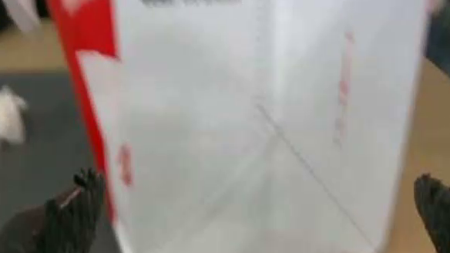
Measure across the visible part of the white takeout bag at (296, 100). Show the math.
Real size: about 23.8 cm
Edge pixels: (81, 100), (414, 100)
Size in pixels = 414 - 81 = 333 px
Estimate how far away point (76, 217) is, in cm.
10.1
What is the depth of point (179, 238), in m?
0.276
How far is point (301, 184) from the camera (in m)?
0.271
